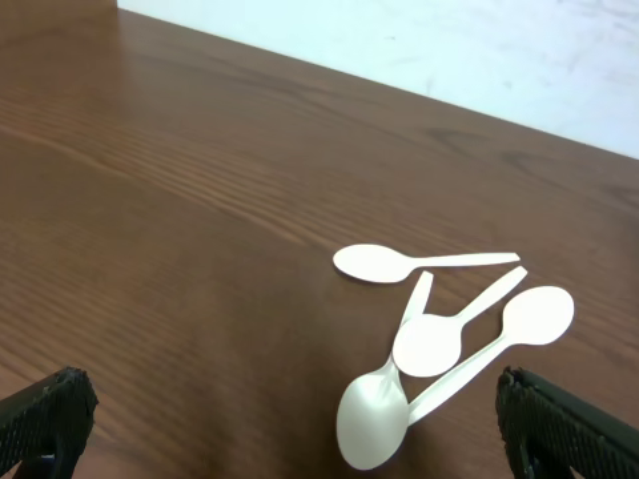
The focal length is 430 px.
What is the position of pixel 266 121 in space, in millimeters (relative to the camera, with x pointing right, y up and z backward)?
(-58, 128, -468)

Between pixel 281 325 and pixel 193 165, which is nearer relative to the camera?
pixel 281 325

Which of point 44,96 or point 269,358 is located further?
point 44,96

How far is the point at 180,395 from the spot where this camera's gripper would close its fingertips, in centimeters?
16.1

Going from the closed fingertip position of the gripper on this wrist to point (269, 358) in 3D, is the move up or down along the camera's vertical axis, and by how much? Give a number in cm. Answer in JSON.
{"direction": "down", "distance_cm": 3.8}

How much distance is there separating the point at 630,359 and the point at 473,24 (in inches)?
15.58

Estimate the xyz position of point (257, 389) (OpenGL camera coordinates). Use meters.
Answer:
(-0.035, -0.085, -0.242)

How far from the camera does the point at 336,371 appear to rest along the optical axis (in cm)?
26.0

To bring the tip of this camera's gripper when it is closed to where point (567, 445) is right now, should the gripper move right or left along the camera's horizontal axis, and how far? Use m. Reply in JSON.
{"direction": "right", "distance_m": 0.050}

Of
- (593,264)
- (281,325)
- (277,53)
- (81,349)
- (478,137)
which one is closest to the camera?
(81,349)

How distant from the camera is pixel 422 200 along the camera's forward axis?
16.08 inches

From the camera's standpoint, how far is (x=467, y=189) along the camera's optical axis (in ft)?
1.428

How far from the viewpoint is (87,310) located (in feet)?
0.846

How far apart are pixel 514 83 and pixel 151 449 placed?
1.810 feet

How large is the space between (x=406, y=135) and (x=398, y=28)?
6.01 inches

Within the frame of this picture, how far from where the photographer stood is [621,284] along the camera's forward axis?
0.369 meters

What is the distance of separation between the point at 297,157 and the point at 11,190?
0.810 feet

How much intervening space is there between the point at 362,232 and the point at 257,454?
0.195 meters

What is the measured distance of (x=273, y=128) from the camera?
0.459 meters

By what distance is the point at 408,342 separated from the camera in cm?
27.2

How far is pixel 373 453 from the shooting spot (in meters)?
0.217

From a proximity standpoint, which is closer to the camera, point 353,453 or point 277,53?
point 353,453

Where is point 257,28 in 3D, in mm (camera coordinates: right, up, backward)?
(-88, 297, -602)

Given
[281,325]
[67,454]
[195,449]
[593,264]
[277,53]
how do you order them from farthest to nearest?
[277,53]
[593,264]
[281,325]
[195,449]
[67,454]

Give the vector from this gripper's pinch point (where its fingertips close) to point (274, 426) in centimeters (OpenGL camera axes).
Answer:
(-1.6, -6.6, -13.4)

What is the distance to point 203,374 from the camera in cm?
24.3

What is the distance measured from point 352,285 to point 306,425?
109 mm
